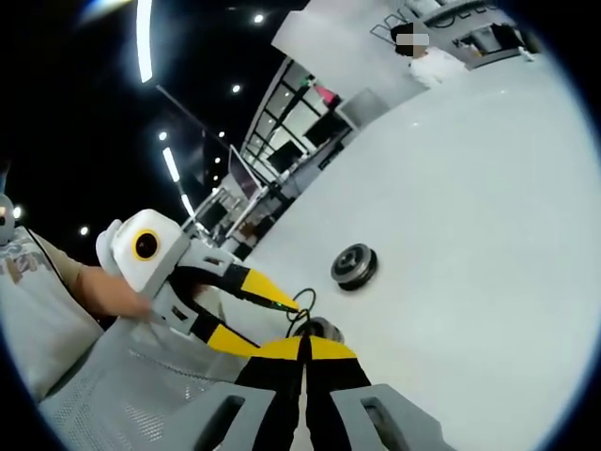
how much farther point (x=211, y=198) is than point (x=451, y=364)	437.1 cm
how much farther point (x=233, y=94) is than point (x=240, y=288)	237.4 cm
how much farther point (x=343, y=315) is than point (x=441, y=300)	5.8 cm
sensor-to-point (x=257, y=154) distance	450.5 cm
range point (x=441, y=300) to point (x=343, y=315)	8.2 cm
